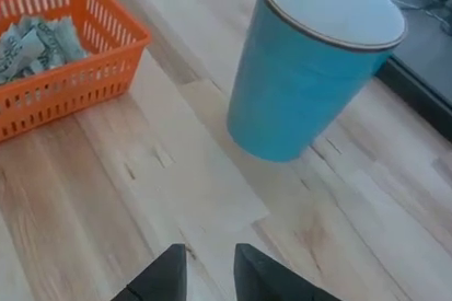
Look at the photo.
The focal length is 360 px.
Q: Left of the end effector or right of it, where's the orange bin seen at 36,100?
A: Left
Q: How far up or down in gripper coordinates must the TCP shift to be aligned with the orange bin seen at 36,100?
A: Up: 1.2in
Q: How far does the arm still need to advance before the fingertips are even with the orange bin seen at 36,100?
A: 6.4in
